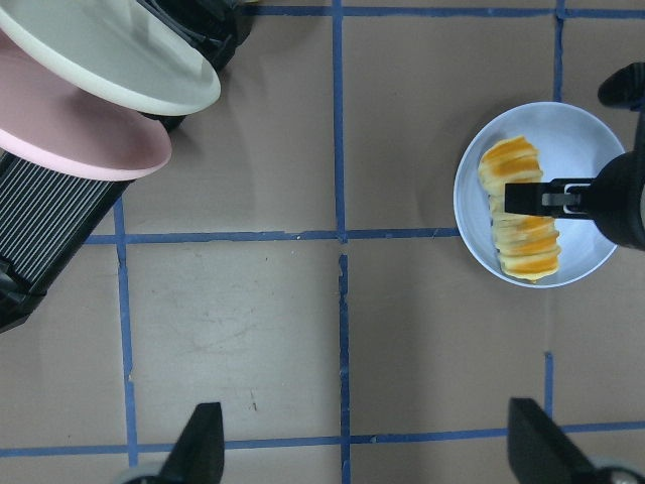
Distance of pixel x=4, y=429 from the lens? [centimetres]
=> Around 51.7 cm
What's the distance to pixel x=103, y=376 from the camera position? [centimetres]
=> Around 51.7 cm
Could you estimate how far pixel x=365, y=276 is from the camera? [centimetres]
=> Around 52.4 cm
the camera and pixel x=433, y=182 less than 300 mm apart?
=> No
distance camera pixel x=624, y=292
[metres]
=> Around 0.543 m
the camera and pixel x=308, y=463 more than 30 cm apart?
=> Yes
